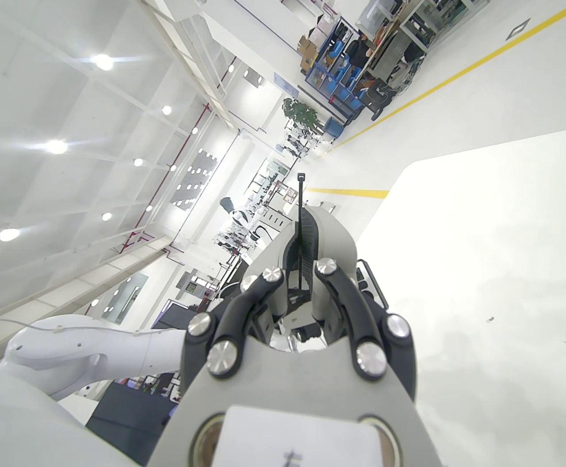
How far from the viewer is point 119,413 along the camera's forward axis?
2.98 metres

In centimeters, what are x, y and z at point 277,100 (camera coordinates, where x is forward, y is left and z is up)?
(666.9, 76.5, 400.3)

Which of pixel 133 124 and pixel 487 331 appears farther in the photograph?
pixel 133 124

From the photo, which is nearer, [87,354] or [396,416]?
[396,416]

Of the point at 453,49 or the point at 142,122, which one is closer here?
the point at 453,49

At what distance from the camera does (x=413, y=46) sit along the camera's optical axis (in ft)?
10.50

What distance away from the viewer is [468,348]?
1.060 ft

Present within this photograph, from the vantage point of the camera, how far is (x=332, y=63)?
411.2cm

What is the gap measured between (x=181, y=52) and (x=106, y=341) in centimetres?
675.1

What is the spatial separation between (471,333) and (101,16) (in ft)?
19.95

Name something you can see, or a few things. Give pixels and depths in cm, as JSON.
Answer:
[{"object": "table", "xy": [464, 221], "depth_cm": 44.5}]

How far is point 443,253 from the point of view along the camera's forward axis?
1.458 ft

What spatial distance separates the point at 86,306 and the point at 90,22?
6.18 m

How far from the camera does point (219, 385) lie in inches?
2.12

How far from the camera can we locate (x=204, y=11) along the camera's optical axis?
3896mm

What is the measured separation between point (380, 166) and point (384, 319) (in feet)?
8.79

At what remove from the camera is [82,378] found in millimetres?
377

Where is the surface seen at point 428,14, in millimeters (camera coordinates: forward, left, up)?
(2941, -1917, 3044)
